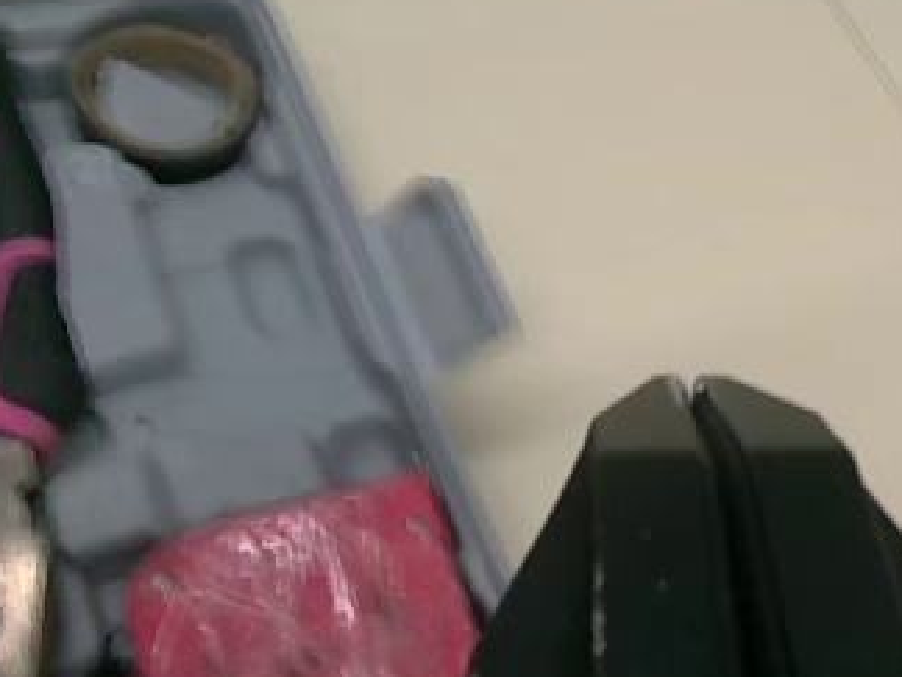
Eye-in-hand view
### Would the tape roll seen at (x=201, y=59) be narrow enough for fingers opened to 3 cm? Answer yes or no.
no

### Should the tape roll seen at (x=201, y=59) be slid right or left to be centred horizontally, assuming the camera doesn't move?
right

